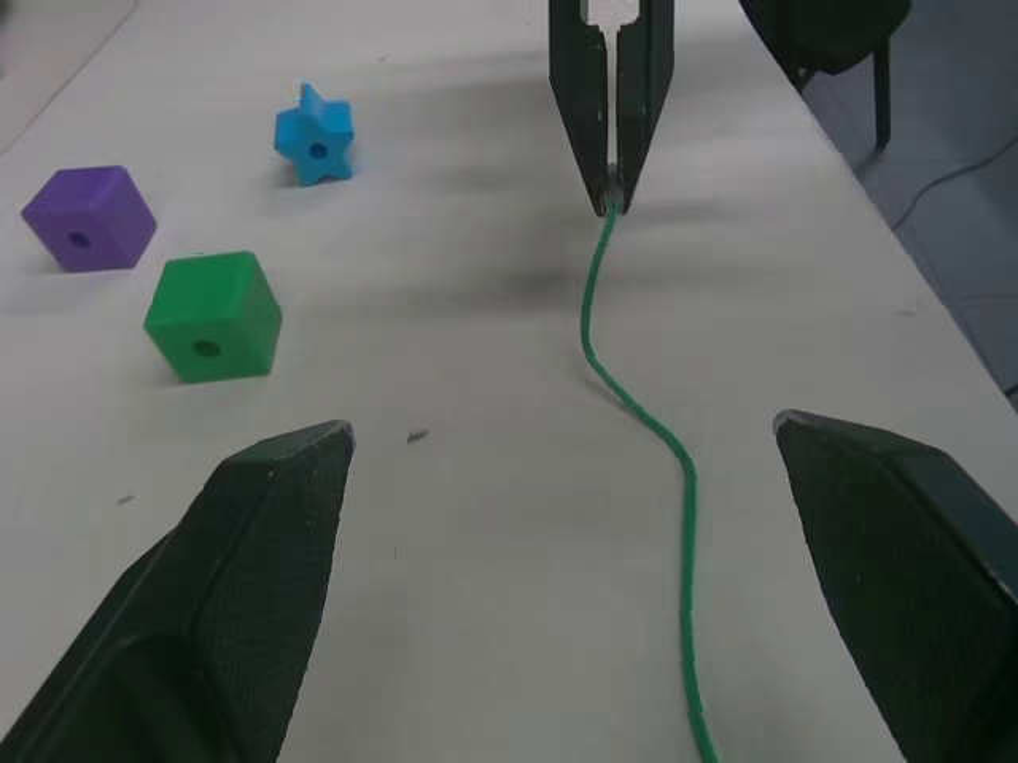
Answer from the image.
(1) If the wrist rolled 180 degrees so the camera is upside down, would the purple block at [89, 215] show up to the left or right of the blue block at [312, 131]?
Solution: Right
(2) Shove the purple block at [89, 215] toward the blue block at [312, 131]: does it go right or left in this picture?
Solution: Right
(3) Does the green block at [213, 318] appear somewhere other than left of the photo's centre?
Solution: No
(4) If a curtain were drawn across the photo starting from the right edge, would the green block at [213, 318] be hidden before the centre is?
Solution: No
